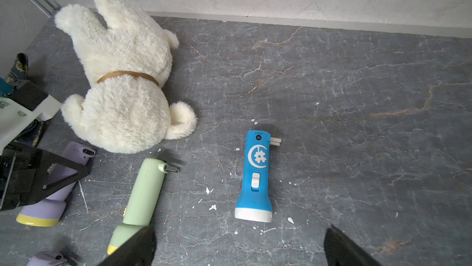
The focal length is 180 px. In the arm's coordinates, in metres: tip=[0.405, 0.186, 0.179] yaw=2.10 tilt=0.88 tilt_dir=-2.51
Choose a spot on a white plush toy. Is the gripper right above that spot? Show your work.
White plush toy: at (124, 117)
Going straight down, the gripper lands at: (257, 223)
Offset right in the image ≈ -0.168 m
Offset up in the image ≈ 0.118 m
Image right, in the arm's axes = (cos(yaw), sin(yaw)) = (cos(2.10), sin(2.10)) = (-0.505, 0.863)
Image up, in the arm's axes = (-sin(yaw), cos(yaw)) = (-0.863, -0.505)
Move = offset right × image right + offset up × image up = -0.168 × (-0.505, 0.863) + 0.118 × (-0.863, -0.505) = (-0.017, -0.205) m
Target = tip + move = (0.405, 0.186) + (-0.017, -0.205) = (0.388, -0.019) m
Length of the move = √((-0.017)² + (-0.205)²) = 0.206 m
Lined up (within 0.02 m)? 0.206 ≥ 0.02, so no
